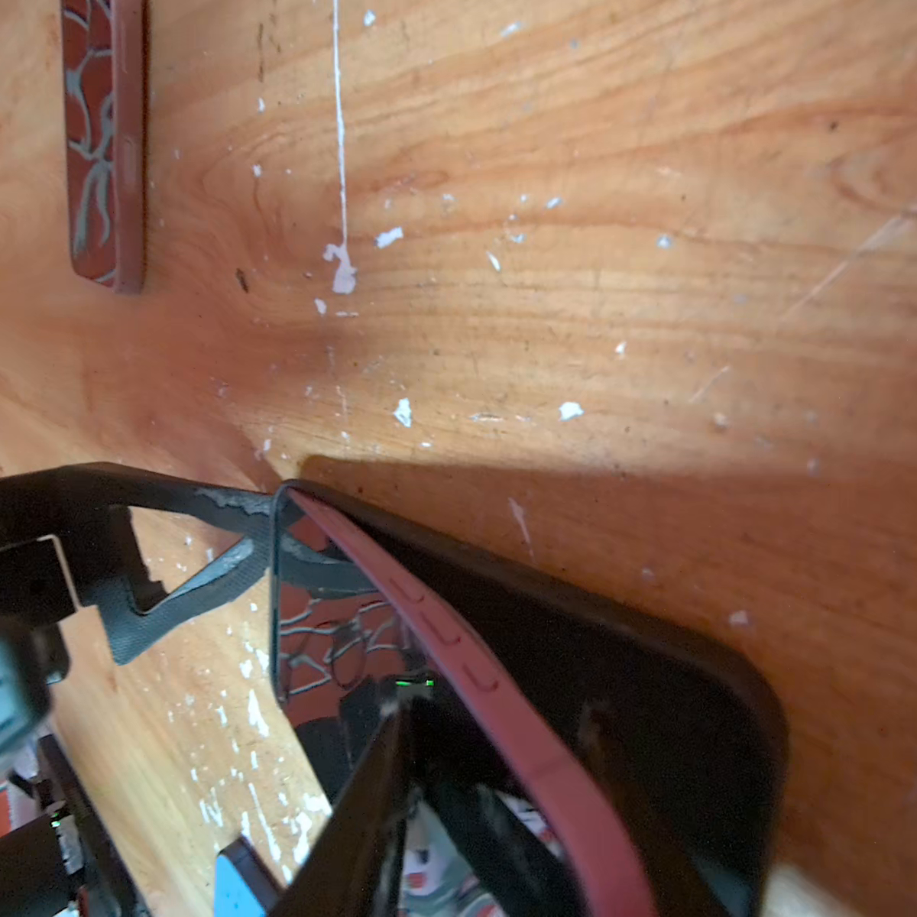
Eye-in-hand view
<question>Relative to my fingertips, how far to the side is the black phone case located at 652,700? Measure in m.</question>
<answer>Right 0.029 m</answer>
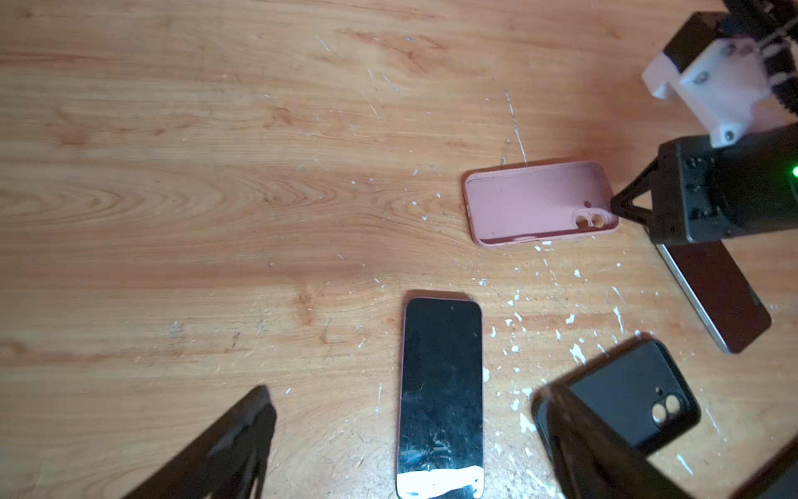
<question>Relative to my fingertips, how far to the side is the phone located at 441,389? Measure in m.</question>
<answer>Right 0.033 m</answer>
